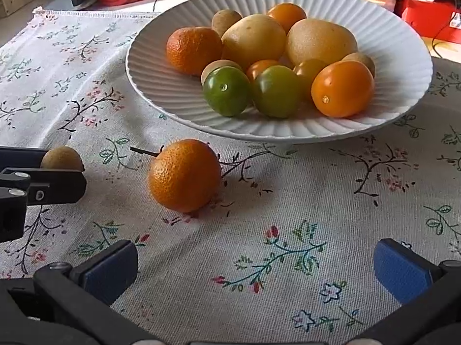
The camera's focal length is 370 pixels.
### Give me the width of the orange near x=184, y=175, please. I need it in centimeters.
3.7 cm.

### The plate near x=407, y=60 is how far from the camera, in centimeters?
23.1 cm.

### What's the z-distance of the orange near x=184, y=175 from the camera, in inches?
6.6 in.

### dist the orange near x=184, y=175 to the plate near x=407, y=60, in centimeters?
16.9 cm.

